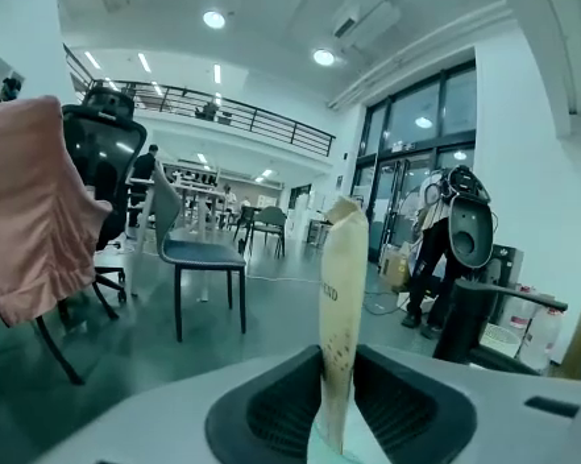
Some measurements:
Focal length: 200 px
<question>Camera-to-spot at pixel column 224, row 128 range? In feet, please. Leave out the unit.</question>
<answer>16.5</answer>
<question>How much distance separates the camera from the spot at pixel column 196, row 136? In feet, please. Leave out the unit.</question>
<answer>16.2</answer>
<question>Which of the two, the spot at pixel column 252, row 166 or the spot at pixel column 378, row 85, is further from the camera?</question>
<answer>spot at pixel column 252, row 166</answer>
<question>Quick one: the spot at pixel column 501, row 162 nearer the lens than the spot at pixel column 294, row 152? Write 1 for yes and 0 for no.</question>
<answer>1</answer>
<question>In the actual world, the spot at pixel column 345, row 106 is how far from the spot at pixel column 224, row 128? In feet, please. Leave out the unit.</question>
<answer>12.0</answer>
